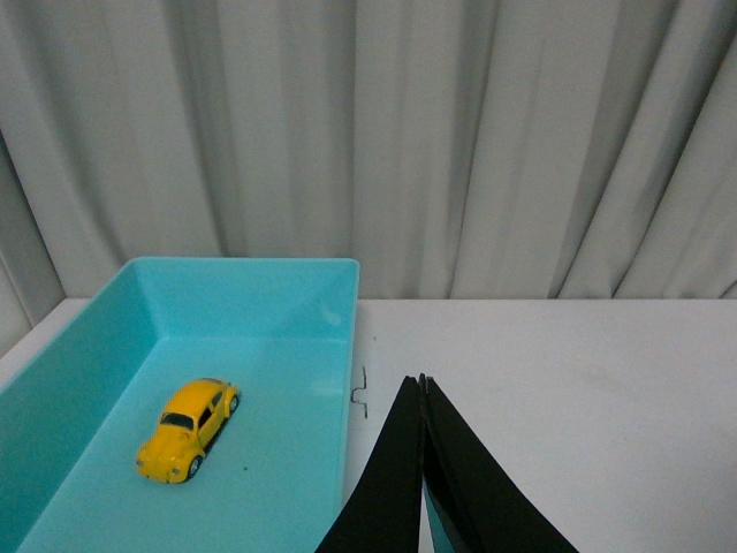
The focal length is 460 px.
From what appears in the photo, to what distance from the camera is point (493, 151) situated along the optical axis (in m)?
0.474

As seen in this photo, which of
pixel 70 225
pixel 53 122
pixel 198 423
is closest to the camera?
pixel 198 423

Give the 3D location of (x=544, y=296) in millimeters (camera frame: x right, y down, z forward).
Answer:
(231, 18, 603)

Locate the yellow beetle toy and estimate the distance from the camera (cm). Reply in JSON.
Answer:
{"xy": [187, 430], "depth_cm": 36.8}

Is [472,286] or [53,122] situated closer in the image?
[53,122]

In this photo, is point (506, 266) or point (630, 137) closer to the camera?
point (630, 137)

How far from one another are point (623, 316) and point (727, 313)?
136 mm

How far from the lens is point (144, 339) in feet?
1.606

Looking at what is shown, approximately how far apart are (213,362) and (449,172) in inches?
12.86

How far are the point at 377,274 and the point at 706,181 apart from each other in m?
0.380

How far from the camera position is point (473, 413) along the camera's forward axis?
1.448 ft

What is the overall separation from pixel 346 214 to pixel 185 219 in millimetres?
181

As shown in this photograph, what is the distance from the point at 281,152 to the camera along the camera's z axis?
0.477 m

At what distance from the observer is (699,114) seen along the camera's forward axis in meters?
0.478

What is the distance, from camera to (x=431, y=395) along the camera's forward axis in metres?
0.090

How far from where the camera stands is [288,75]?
436mm

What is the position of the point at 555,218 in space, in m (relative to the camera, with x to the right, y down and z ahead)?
(0.214, -0.074, 0.522)

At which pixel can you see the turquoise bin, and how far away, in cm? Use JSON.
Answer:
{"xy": [347, 381], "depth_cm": 32.7}

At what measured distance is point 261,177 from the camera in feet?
1.620
